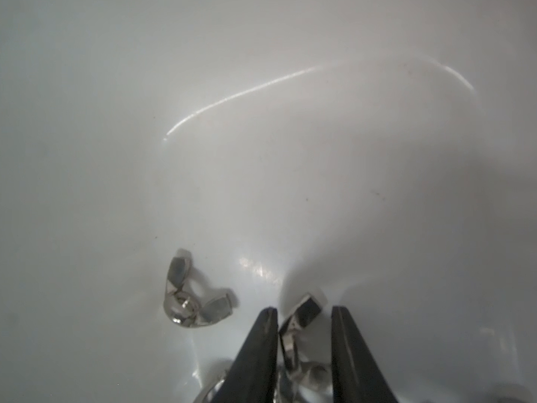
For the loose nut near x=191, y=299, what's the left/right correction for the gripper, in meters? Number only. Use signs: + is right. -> -0.053
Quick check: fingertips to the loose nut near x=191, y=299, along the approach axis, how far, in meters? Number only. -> 0.016
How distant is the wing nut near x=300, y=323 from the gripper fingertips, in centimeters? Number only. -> 0.3
